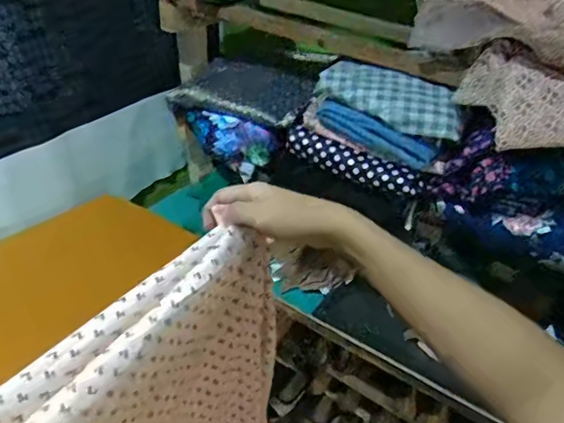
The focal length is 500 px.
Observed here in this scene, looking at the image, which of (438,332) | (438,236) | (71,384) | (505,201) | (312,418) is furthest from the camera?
(312,418)

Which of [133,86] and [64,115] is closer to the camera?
[64,115]

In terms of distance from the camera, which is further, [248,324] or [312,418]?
[312,418]

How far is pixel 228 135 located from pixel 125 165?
0.389 meters

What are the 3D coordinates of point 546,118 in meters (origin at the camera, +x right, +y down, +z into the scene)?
(0.321, -0.113, 0.610)

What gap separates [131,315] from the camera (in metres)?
0.372

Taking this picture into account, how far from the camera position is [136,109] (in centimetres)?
117.8

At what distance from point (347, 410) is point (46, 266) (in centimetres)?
82.8

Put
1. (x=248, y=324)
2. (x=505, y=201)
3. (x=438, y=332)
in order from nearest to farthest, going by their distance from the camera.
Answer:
1. (x=438, y=332)
2. (x=248, y=324)
3. (x=505, y=201)

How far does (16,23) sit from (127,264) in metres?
0.454

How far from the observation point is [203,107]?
998 millimetres

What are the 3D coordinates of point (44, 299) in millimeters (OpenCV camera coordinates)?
(-426, 158, 900)

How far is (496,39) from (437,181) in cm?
21.5

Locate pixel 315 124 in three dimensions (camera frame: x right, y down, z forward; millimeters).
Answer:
(55, -142, 812)

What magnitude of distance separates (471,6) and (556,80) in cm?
18.8

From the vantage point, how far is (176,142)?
1290 millimetres

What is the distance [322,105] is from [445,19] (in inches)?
8.87

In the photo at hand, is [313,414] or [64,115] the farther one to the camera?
[313,414]

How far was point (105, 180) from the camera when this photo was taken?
1.170 metres

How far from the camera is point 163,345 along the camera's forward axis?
0.381 metres

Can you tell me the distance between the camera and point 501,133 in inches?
24.97

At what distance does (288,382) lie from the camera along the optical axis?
4.729 feet

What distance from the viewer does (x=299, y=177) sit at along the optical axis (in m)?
0.902
